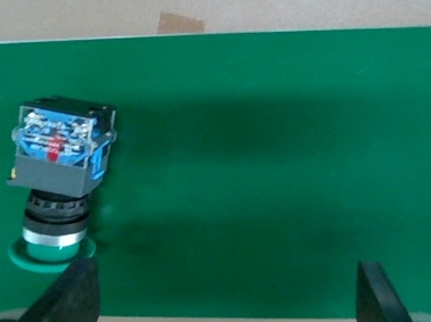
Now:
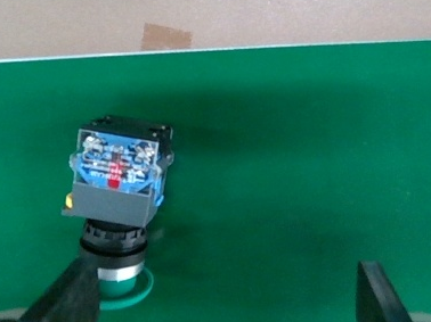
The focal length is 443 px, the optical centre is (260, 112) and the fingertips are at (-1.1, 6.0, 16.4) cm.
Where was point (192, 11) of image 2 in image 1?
[205, 1]
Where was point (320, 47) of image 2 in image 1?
[309, 32]
